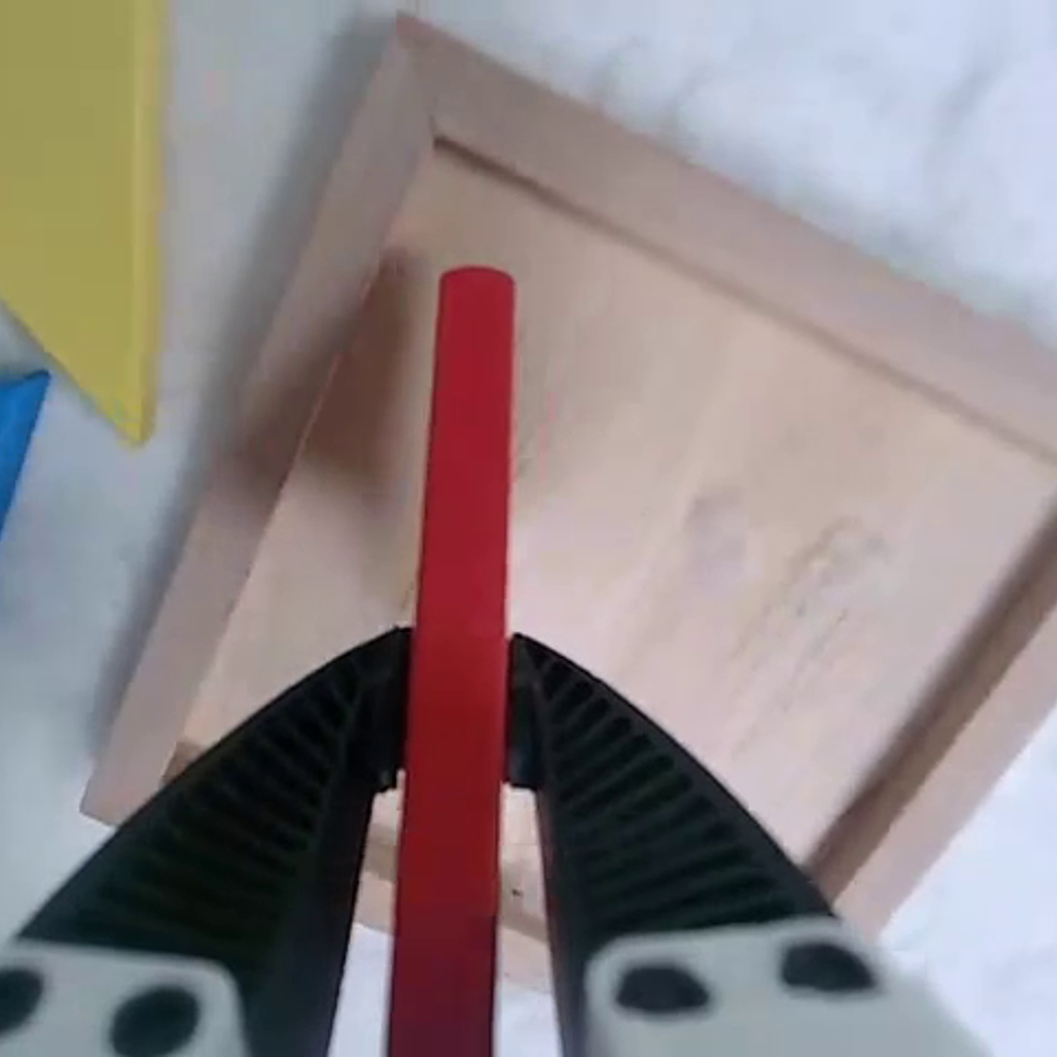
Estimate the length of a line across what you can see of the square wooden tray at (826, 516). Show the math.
True size ≈ 11.7 cm
Edges: (242, 413), (1031, 730)
Size in pixels = √((1031 - 242)² + (730 - 413)²) = 850 px
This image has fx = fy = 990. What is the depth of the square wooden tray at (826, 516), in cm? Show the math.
Depth = focal length × true size / size in pixels = 990 × 11.7 / 850 = 13.6 cm
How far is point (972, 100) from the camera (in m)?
0.12
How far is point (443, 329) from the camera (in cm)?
11.0
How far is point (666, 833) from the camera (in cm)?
9.1
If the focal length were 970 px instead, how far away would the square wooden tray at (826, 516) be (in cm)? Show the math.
Depth = focal length × true size / size in pixels = 970 × 11.7 / 850 = 13.4 cm
